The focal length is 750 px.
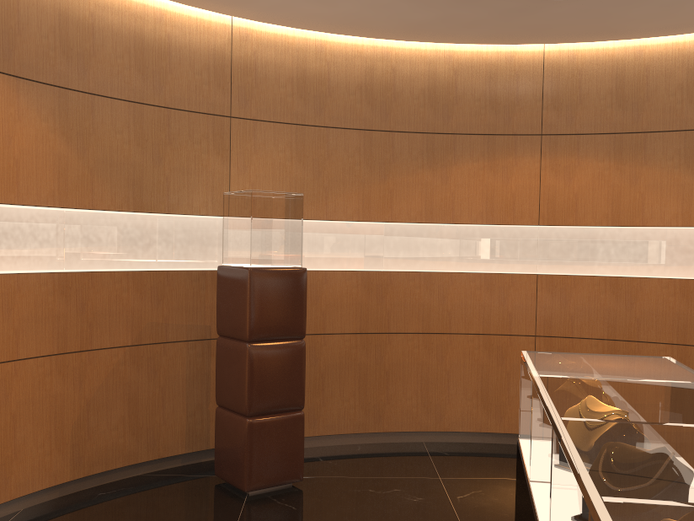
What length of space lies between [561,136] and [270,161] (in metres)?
2.38

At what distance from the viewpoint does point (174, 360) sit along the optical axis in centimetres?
540

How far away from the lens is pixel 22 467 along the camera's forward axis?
14.8ft

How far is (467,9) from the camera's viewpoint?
523cm

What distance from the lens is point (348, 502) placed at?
4.80m

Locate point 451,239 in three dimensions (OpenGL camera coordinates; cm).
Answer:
(87, 17, -624)

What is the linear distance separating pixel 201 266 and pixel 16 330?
145 cm

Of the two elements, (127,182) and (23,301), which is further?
(127,182)

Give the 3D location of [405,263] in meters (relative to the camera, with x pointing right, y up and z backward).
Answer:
(0.49, -0.03, -6.21)

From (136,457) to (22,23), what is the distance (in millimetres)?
2897

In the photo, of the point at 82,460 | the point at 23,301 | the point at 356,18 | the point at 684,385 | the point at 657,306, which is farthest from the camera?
the point at 657,306

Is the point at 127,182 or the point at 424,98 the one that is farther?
the point at 424,98

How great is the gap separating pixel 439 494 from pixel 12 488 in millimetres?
2670

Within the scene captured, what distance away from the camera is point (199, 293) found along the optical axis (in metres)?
5.52

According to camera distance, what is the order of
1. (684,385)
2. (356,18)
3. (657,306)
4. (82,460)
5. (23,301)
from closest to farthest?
1. (684,385)
2. (23,301)
3. (82,460)
4. (356,18)
5. (657,306)

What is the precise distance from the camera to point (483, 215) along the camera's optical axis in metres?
6.22

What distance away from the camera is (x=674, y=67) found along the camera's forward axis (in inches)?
229

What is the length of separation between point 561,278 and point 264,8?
3150 mm

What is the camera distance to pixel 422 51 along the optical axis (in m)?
6.18

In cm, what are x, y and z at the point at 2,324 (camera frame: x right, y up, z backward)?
(-200, -37, -435)

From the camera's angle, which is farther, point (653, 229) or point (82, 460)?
point (653, 229)

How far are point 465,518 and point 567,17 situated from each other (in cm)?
351

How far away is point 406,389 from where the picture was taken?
6227 millimetres
